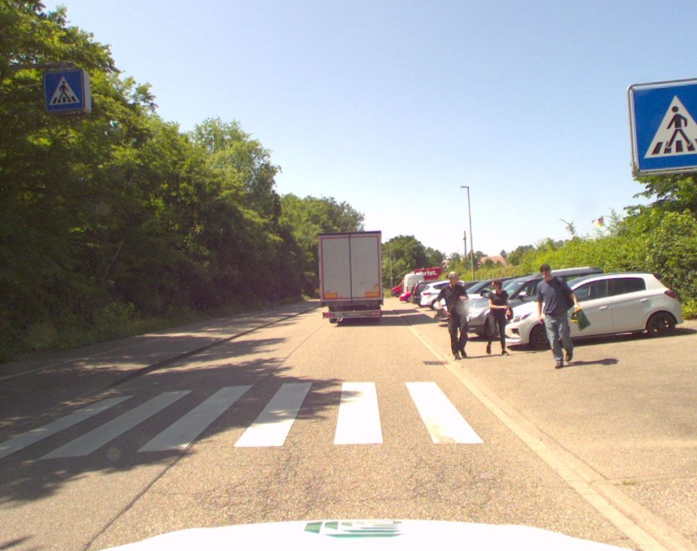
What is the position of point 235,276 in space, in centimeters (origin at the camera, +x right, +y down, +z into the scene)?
(-821, 13, 4336)

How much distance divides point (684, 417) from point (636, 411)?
0.63 metres

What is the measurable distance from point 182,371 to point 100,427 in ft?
18.5

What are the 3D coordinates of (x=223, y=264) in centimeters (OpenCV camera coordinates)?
(-859, -67, 4113)

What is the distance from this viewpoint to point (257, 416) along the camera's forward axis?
7.38 metres

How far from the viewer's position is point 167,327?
2800cm

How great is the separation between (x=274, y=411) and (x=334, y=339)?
420 inches

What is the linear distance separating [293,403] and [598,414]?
3.84 metres

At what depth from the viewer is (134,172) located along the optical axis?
30.2 meters

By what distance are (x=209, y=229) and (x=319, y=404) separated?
3176 centimetres

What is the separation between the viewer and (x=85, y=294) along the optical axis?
22.0 m

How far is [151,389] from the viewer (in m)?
10.6

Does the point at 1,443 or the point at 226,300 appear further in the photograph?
the point at 226,300

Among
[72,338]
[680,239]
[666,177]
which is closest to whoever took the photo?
[680,239]

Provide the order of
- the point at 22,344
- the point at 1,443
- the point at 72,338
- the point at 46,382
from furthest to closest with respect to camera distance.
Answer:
the point at 72,338 > the point at 22,344 > the point at 46,382 > the point at 1,443

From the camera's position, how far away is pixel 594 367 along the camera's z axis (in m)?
9.80

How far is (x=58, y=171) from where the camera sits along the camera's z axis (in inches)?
776

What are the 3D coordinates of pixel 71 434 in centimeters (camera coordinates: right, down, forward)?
(-331, 188, 708)

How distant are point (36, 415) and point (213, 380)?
299 cm

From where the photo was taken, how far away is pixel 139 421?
7.51 meters

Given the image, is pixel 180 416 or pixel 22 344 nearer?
pixel 180 416

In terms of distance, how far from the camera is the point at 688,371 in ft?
28.3

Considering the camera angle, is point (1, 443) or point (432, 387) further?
point (432, 387)
